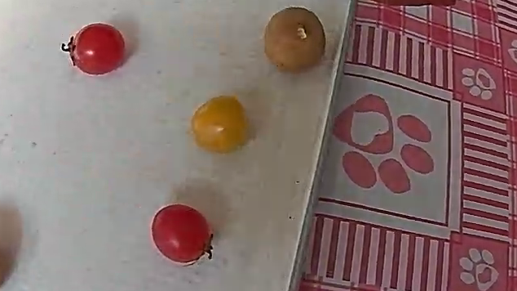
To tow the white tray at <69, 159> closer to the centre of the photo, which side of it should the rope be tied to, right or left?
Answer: right
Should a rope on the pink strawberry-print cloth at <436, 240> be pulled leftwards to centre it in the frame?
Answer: yes
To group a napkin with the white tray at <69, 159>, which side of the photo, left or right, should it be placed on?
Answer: left
